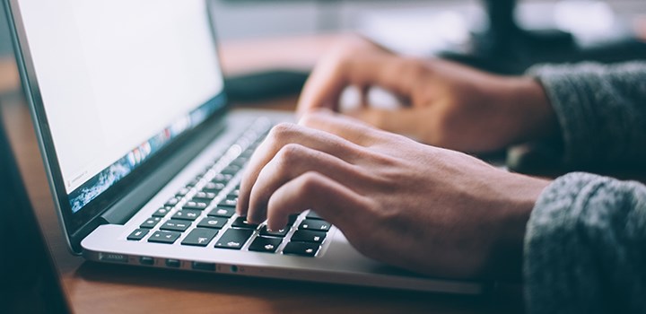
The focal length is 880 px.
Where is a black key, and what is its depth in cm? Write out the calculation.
Pixel: (233, 239)
Endpoints: (215, 245), (252, 231)
Span in the image = √((252 - 215)² + (245 - 231)²) = 40 px
Real span ≈ 2.1 cm
Depth = focal length × real span / span in the image = 880 × 2.1 / 40 = 46.2 cm
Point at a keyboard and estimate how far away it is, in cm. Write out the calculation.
Pixel: (220, 216)
Endpoints: (161, 205), (331, 225)
Span in the image = √((331 - 161)² + (225 - 205)²) = 171 px
Real span ≈ 9.6 cm
Depth = focal length × real span / span in the image = 880 × 9.6 / 171 = 49.4 cm
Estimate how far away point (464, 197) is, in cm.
45.4
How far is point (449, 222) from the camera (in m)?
0.443
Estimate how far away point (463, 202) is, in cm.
45.2
